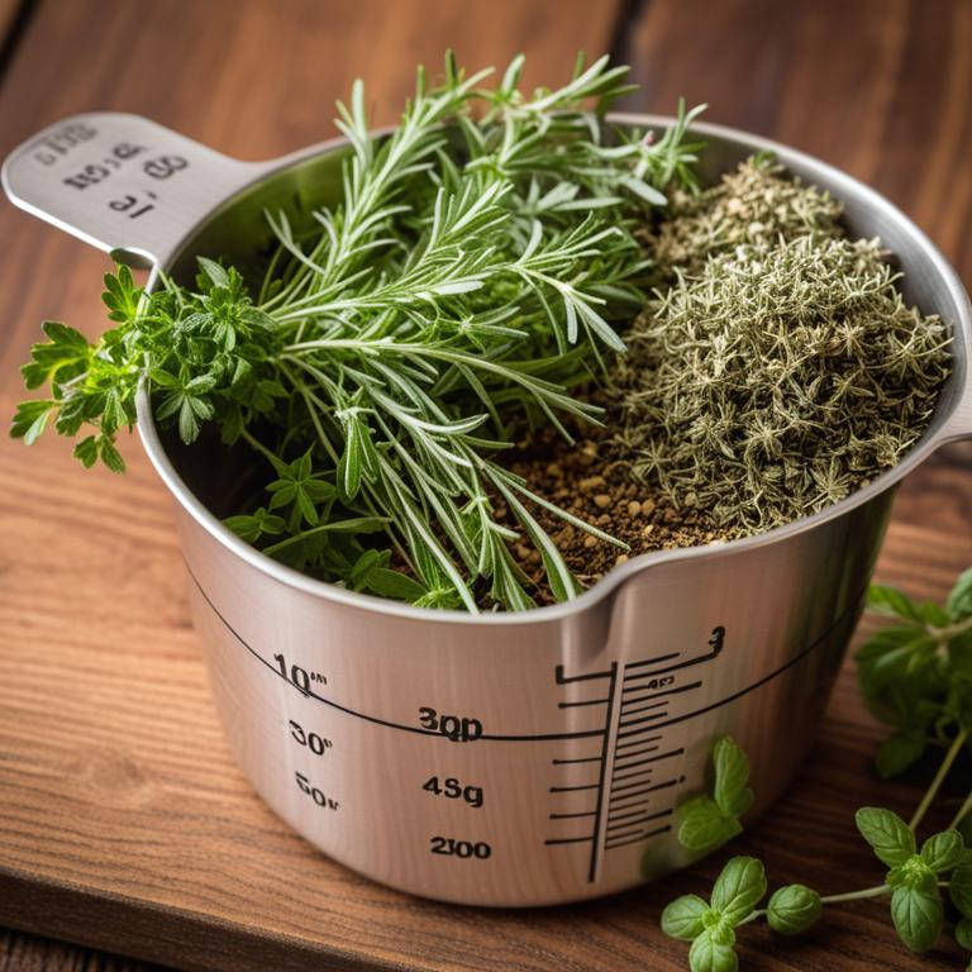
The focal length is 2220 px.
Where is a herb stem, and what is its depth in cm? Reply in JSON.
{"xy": [939, 778], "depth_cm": 30.3}
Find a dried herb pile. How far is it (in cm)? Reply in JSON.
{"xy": [747, 377], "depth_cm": 28.7}
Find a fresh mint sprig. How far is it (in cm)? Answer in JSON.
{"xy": [718, 804], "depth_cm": 28.5}
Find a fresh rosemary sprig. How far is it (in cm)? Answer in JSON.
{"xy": [398, 334], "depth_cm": 29.0}
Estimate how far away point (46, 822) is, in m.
0.303
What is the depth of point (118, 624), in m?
0.332
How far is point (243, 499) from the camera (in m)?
0.331
